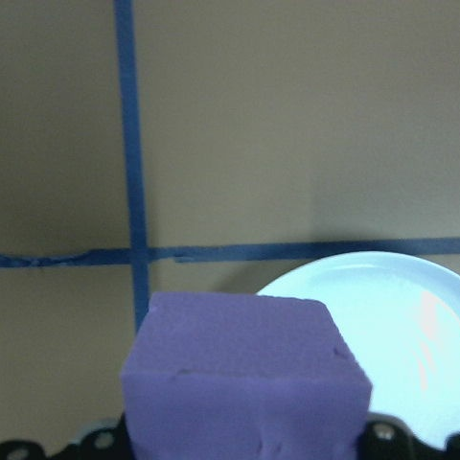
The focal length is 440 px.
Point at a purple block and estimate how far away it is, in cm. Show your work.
Location: (245, 368)
Edge pixels: (121, 376), (365, 376)
Size in pixels = 365 − 121 = 244 px
Real size ≈ 6.1 cm
Distance = focal length × real size ÷ size in pixels = 440 × 6.1 ÷ 244 = 11.0 cm
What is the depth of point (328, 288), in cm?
26.5
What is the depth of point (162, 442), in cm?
11.5
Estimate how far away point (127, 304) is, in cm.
27.3
